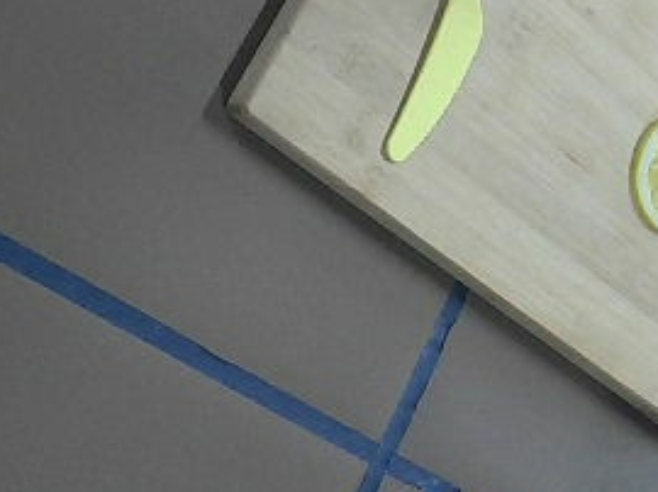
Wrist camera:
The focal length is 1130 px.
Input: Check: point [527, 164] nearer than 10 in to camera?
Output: nope
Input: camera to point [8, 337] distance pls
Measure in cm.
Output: 41.7 cm
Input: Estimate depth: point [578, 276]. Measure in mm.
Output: 541 mm
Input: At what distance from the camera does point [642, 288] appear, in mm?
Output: 561 mm
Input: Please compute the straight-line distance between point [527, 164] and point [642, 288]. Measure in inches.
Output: 3.6 in
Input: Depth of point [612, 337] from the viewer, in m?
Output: 0.555 m
